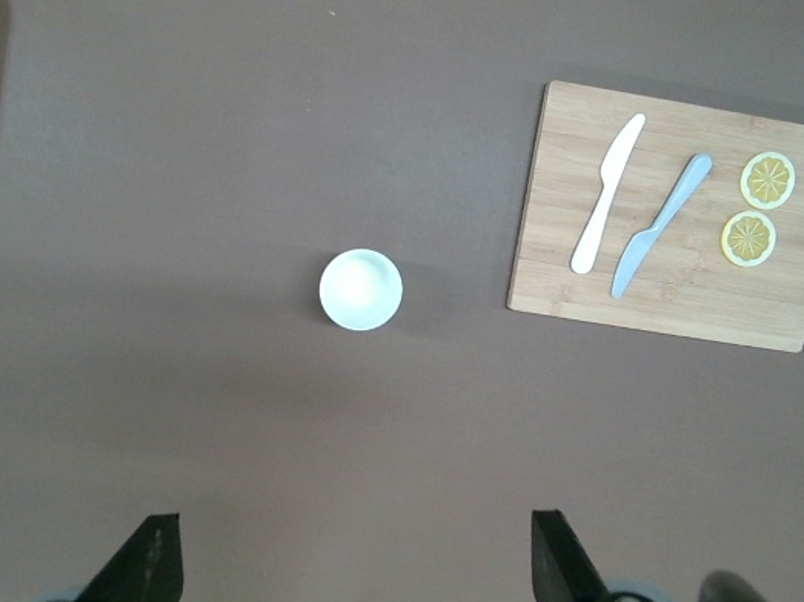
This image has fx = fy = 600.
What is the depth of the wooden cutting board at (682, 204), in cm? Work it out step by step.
Real span ≈ 23.8 cm
Edge pixels: (660, 332), (700, 107)
Apparent span = √((700 - 660)² + (332 - 107)²) = 229 px
Depth = focal length × real span / apparent span = 600 × 23.8 / 229 = 62.4 cm
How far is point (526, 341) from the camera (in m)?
0.645
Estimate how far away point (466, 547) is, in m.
0.675
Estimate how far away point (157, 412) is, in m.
0.644
